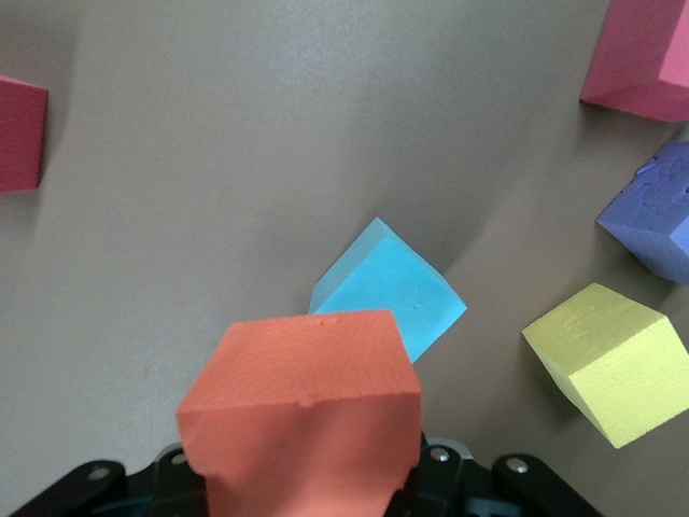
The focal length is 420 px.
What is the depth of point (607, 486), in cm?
31.7
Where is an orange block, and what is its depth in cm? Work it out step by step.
Position in the image: (299, 415)
Edges: (177, 413), (420, 413)
Size in pixels = 420 - 177 = 243 px
True size ≈ 6.1 cm
Depth = focal length · true size / size in pixels = 420 · 6.1 / 243 = 10.5 cm
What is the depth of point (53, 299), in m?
0.267
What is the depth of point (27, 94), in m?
0.223
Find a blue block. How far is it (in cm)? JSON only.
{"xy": [379, 274], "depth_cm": 20.6}
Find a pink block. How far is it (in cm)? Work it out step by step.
Position in the image: (23, 101)
Edges: (24, 83), (24, 190)
Size in pixels = 190 - 83 = 107 px
True size ≈ 5.9 cm
Depth = focal length · true size / size in pixels = 420 · 5.9 / 107 = 23.2 cm
